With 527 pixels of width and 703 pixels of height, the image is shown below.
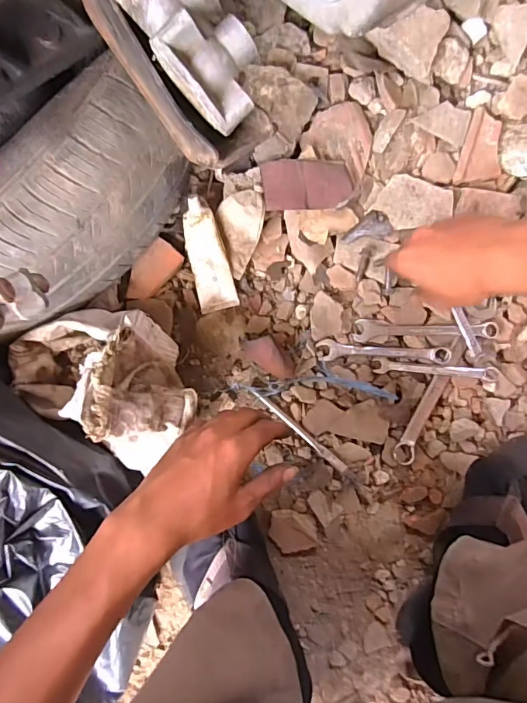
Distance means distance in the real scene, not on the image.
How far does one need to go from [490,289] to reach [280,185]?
0.828 ft

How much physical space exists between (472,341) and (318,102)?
1.044ft

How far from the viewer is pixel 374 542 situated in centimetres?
53.2

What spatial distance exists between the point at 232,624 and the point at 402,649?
259 mm

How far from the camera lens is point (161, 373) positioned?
469 millimetres

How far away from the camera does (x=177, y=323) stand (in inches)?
21.11

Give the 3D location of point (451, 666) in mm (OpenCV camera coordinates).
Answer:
(165, 278, 421)

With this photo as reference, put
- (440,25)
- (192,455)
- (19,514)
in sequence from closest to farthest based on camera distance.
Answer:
(192,455) → (19,514) → (440,25)

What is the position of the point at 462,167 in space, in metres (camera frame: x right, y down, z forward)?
(0.224, -0.209, 0.533)

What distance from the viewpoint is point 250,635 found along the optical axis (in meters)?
0.399

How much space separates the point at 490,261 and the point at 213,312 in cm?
29.3

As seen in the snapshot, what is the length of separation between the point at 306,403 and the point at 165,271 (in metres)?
0.224

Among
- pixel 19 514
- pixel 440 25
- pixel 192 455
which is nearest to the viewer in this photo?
pixel 192 455

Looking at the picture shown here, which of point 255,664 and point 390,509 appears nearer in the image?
point 255,664

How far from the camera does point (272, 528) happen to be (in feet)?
1.747

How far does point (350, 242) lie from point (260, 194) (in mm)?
120

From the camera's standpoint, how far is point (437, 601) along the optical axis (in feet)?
1.448

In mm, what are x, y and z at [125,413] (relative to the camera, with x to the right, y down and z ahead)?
(-119, 53, 383)

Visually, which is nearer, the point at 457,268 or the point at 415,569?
the point at 457,268

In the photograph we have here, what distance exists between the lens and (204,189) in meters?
0.531

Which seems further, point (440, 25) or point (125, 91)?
point (440, 25)

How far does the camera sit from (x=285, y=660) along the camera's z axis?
41.9cm

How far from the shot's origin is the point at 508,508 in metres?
0.491
